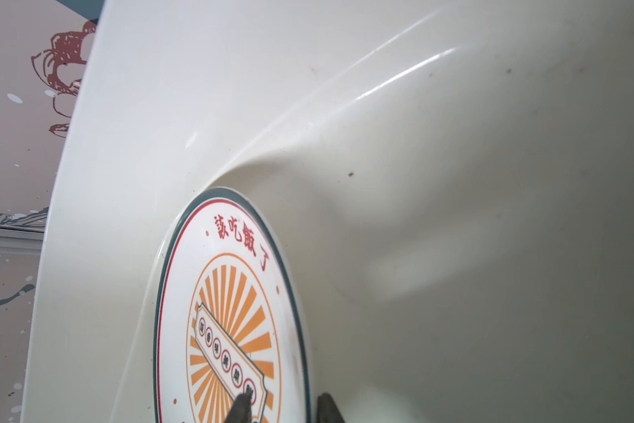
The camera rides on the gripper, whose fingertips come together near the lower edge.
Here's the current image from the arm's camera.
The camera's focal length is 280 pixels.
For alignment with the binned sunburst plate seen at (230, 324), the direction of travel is left.
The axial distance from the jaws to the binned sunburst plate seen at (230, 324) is 6 cm.
